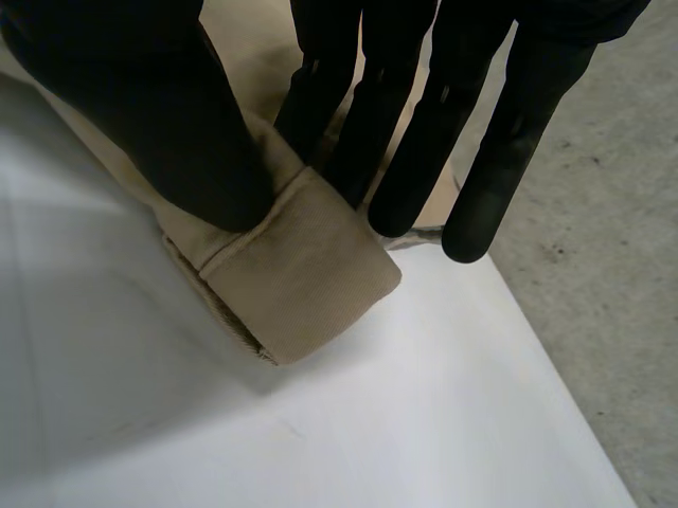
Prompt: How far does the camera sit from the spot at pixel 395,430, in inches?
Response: Maybe 7.8 in.

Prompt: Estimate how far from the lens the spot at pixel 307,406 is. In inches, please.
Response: Looks like 6.4 in.

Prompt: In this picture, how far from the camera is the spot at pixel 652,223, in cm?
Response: Around 46.9 cm.

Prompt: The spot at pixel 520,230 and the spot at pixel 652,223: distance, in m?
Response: Approximately 0.141 m.

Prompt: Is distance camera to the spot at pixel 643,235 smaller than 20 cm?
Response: No

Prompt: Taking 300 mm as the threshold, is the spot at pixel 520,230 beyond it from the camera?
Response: Yes

